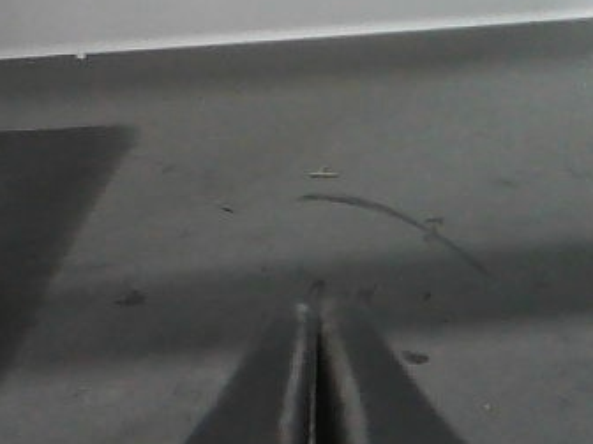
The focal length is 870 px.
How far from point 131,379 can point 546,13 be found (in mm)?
741

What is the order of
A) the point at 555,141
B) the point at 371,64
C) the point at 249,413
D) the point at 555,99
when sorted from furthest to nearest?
the point at 371,64, the point at 555,99, the point at 555,141, the point at 249,413

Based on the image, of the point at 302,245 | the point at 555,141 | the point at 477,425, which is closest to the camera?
the point at 477,425

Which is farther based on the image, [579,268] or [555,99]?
[555,99]

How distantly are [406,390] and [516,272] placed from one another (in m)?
0.42

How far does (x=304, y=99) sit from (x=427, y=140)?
0.496 ft

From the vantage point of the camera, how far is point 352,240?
54.0 cm

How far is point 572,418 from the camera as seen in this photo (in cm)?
38.8

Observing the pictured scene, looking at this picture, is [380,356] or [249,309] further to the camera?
[249,309]

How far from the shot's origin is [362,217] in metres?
0.57

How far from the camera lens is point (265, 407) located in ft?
0.29

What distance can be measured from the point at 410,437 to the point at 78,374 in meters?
0.37

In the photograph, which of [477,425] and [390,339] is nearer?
[477,425]

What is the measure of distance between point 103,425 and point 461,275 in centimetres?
21.2

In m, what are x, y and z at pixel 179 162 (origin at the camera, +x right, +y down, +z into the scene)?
(-0.090, -0.046, 0.669)

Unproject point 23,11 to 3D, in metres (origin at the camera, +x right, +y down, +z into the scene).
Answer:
(-0.296, -0.230, 0.938)

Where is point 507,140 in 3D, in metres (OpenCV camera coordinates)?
(0.164, -0.064, 0.672)

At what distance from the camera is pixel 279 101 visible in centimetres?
78.6

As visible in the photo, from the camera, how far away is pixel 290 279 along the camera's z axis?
0.50 m

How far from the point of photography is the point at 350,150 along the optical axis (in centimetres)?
67.1

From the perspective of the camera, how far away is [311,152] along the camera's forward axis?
0.67 metres

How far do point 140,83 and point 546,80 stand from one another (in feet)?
1.28

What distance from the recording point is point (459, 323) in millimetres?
455
